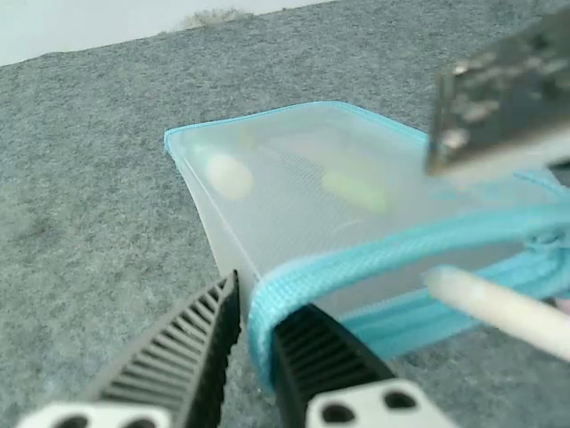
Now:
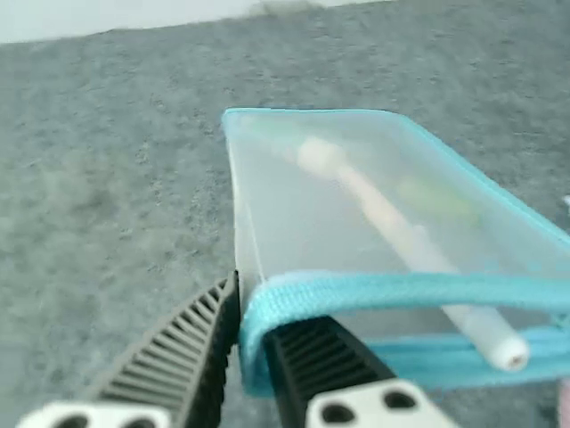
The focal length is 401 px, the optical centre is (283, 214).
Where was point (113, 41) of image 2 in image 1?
[47, 66]
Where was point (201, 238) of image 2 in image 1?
[150, 255]
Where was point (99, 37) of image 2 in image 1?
[32, 63]
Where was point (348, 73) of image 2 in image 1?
[286, 77]
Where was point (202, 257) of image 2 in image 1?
[153, 274]
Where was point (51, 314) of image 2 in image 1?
[0, 350]
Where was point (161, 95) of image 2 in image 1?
[100, 116]
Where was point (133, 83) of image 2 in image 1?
[70, 106]
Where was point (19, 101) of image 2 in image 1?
out of view
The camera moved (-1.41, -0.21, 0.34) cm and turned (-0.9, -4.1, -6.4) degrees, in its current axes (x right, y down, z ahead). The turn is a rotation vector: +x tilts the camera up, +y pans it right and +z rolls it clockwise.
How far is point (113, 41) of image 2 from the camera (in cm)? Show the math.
Same point in image 1: (47, 66)
Lens distortion: small
Without the rotation = (47, 66) rotated by (0.9, 4.1, 6.4) degrees = (100, 41)
Parallax in x = 100 − 113 = -13 px
Pixels from centre = 100 − 283 = -183 px
Depth = (focal length × move right − pixels from centre × move ahead) ÷ parallax = (401 × (-1.41) − (-183) × 0.34) ÷ (-13) = (-565.41 − (-62.22)) ÷ (-13) = -503.19 ÷ (-13) = 38.7 cm
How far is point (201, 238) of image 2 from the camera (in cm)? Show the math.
Same point in image 1: (150, 255)
Lens distortion: small
Without the rotation = (150, 255) rotated by (0.9, 4.1, 6.4) degrees = (178, 235)
Parallax in x = 178 − 201 = -23 px
Pixels from centre = 178 − 283 = -105 px
Depth = (focal length × move right − pixels from centre × move ahead) ÷ parallax = (401 × (-1.41) − (-105) × 0.34) ÷ (-23) = (-565.41 − (-35.7)) ÷ (-23) = -529.71 ÷ (-23) = 23.0 cm
